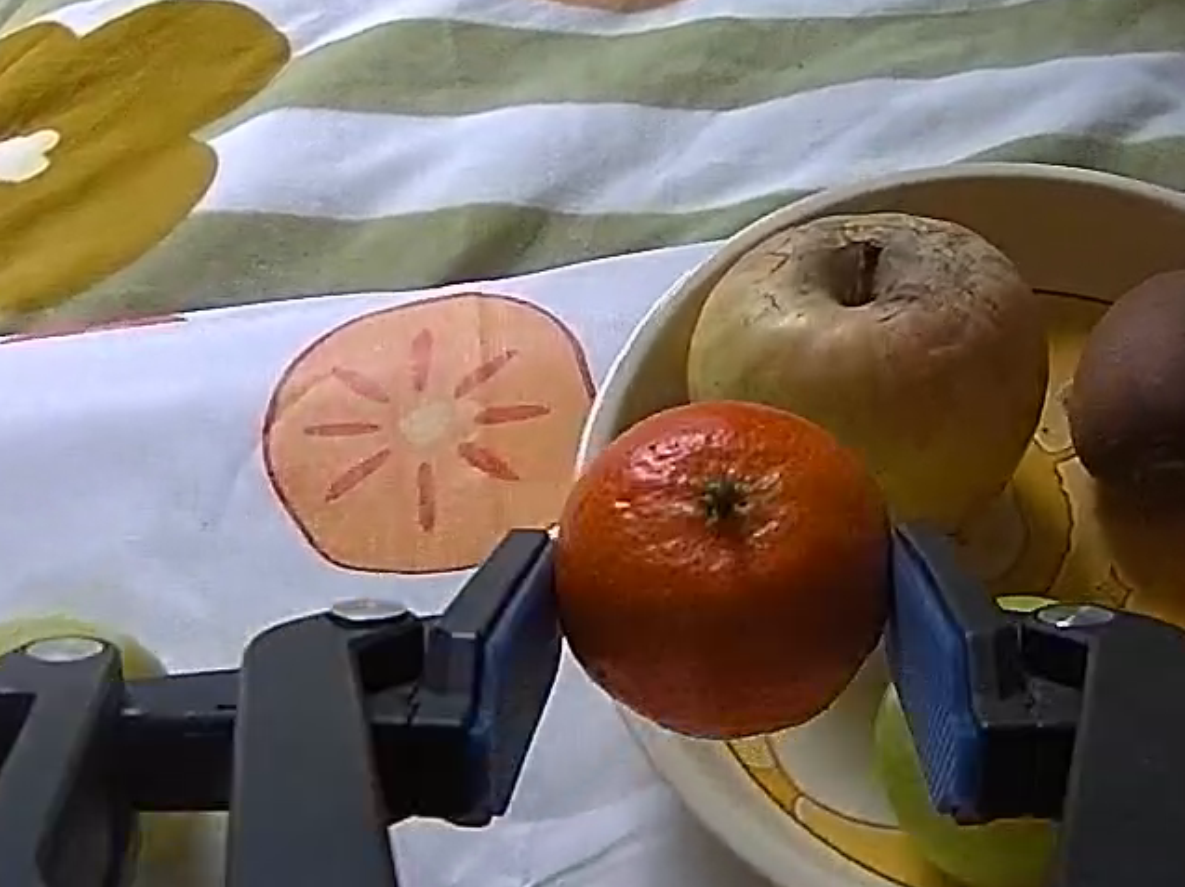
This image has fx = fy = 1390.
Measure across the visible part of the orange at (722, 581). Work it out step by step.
Physical size: about 3.5 cm
Endpoints: (722, 404), (722, 737)
Apparent size = 737 - 404 = 333 px
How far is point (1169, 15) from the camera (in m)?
0.728
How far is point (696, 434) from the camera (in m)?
0.142
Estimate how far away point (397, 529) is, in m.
0.301
